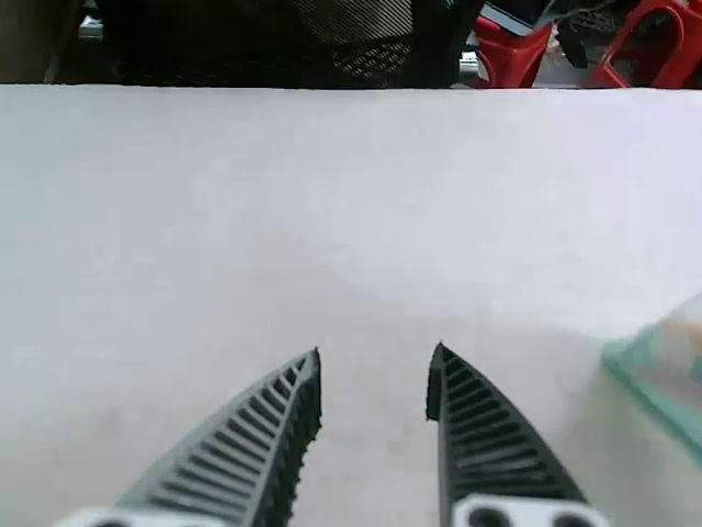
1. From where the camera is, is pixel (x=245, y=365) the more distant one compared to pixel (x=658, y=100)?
no
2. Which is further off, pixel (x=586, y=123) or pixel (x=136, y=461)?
Pixel (x=586, y=123), by depth.
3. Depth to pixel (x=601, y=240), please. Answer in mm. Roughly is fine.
That's 327 millimeters.
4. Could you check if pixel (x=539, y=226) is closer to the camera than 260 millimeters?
no
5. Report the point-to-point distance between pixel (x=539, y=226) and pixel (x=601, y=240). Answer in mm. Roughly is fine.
Best guess: 41 millimeters.
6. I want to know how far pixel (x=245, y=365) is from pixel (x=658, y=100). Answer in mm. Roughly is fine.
About 410 millimeters apart.
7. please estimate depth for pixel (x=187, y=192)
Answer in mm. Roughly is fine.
313 millimeters, roughly.
